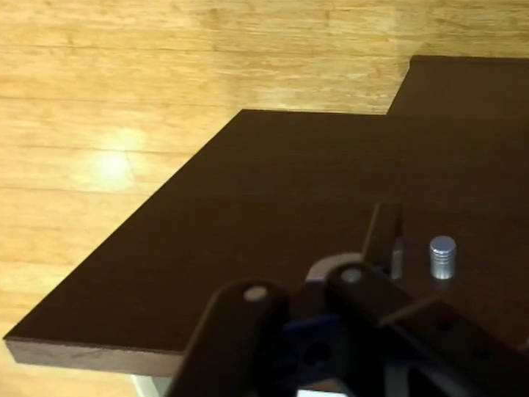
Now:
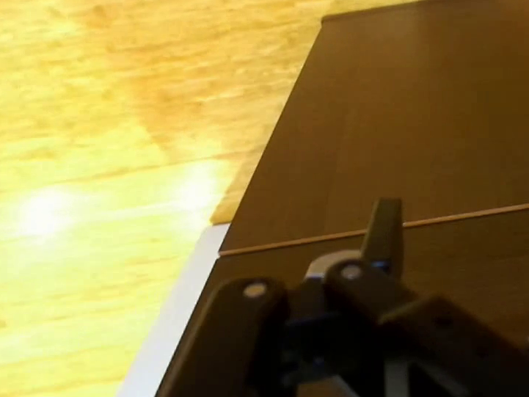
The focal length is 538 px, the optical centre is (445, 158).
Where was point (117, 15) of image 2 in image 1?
[228, 19]
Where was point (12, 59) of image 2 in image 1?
[130, 41]
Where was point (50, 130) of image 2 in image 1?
[148, 107]
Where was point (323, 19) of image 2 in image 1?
[412, 58]
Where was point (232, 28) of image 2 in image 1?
[327, 50]
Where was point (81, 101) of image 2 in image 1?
[180, 88]
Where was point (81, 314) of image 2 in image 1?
hidden
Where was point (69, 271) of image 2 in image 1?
hidden
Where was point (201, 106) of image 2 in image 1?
hidden
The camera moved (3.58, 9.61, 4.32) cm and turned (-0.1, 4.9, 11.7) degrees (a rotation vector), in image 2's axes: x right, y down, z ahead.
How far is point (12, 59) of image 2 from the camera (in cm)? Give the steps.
Match in image 1: (130, 41)
Lens distortion: small
Corrected for the turn = (130, 41) rotated by (0.1, -4.9, -11.7) degrees = (46, 108)
Shift in y = 108 - 59 = 49 px
Pixels from centre = 108 - 158 = -50 px
Depth = (focal length * move down - pixels from centre * move ahead) / shift = (538 * 9.61 - (-50) * 4.32) / 49 = (5170.18 - (-216)) / 49 = 5386.18 / 49 = 109.9 cm
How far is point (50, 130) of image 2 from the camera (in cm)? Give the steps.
Match in image 1: (148, 107)
Lens distortion: small
Corrected for the turn = (148, 107) rotated by (0.1, -4.9, -11.7) degrees = (80, 173)
Shift in y = 173 - 130 = 43 px
Pixels from centre = 173 - 158 = 15 px
Depth = (focal length * move down - pixels from centre * move ahead) / shift = (538 * 9.61 - 15 * 4.32) / 43 = (5170.18 - 64.8) / 43 = 5105.38 / 43 = 118.7 cm
